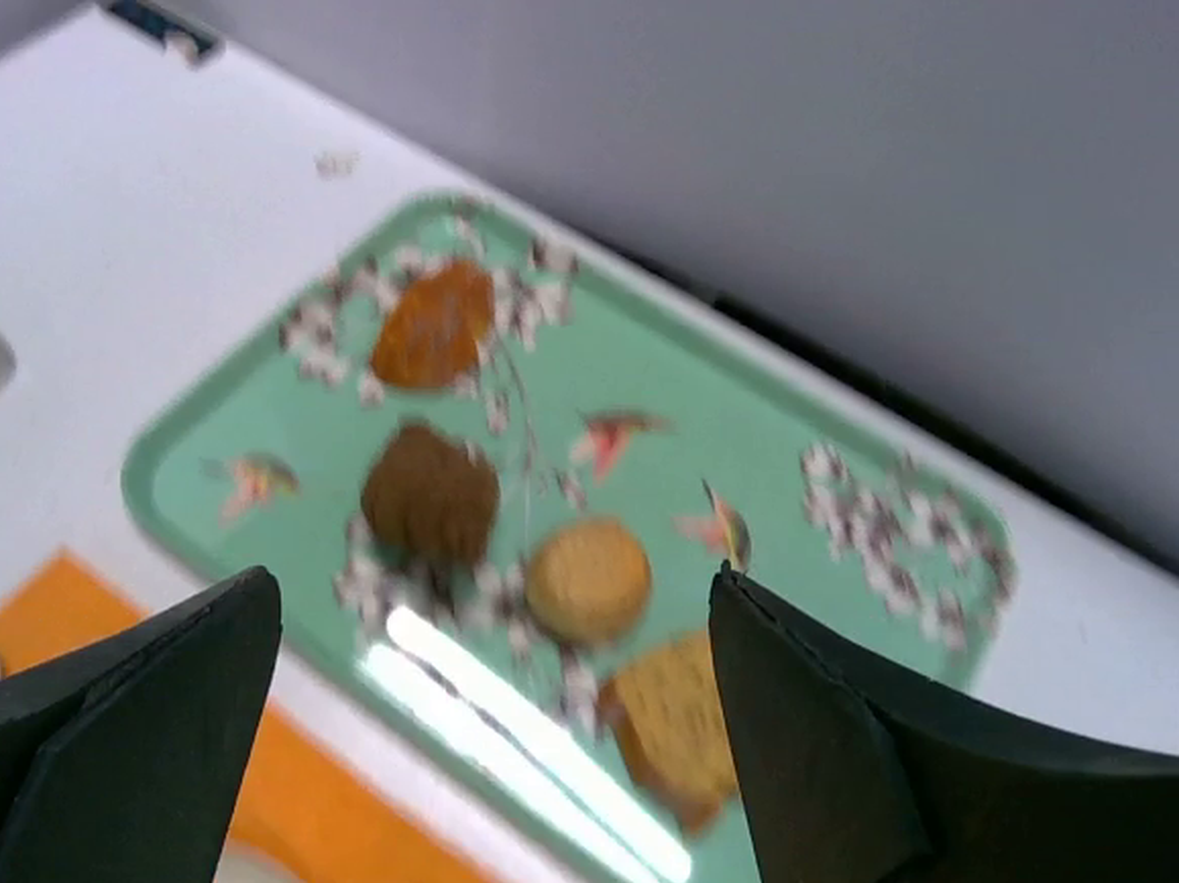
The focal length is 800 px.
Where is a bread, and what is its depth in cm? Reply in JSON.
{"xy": [589, 580], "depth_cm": 40.0}
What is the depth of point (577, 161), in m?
0.537
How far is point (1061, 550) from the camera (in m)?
0.467
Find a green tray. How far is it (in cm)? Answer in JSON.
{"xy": [249, 473], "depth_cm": 45.3}
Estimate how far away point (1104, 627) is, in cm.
44.8
